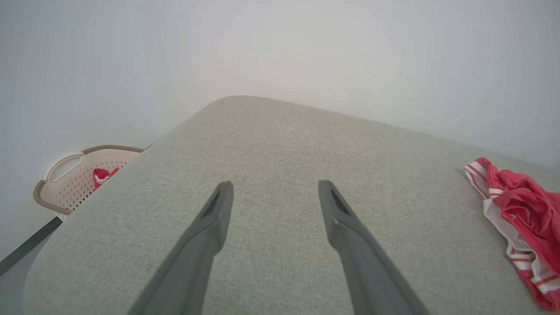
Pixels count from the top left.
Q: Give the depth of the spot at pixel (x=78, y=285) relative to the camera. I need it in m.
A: 0.159
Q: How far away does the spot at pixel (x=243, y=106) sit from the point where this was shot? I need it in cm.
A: 45.0
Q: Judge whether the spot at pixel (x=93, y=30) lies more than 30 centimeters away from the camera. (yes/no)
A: yes
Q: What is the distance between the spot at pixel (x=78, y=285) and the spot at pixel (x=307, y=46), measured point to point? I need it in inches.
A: 24.2
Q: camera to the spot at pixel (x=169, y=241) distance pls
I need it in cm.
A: 19.8
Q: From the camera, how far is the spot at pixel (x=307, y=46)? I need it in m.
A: 0.574
